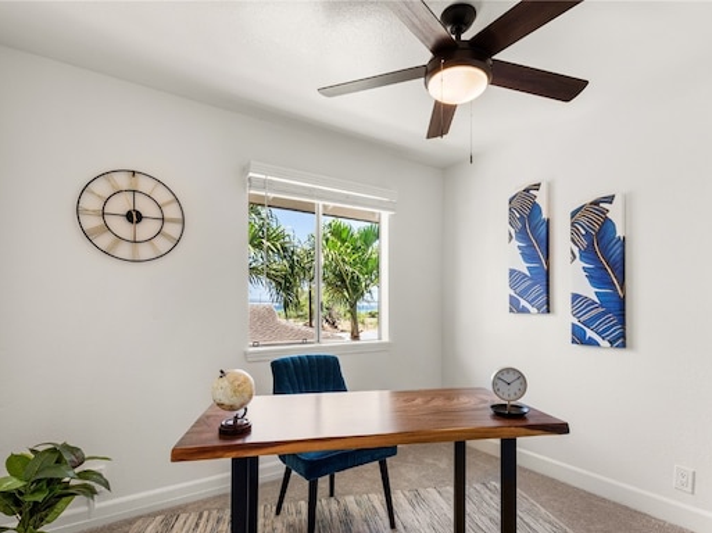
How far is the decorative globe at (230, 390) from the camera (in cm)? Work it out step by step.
Edges: (211, 390), (255, 390)
True span ~ 15.6 cm
Span in the image = 255 - 211 = 44 px
Focal length ~ 400 px
Depth = focal length * true span / span in the image = 400 * 15.6 / 44 = 141.8 cm
